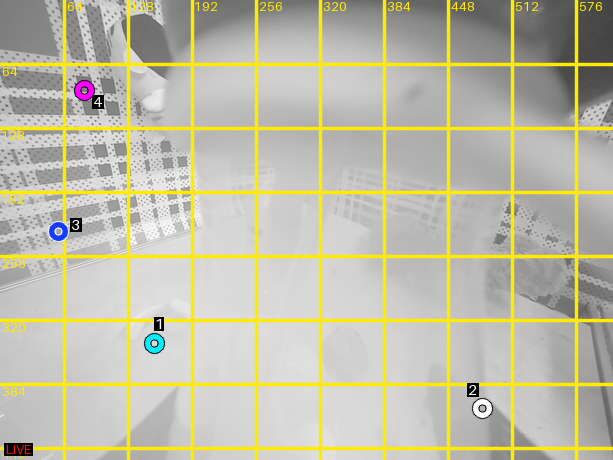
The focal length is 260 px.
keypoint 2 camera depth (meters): 0.067
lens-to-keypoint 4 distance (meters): 0.449
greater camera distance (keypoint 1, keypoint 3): keypoint 3
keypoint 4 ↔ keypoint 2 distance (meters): 0.619
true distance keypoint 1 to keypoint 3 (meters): 0.326
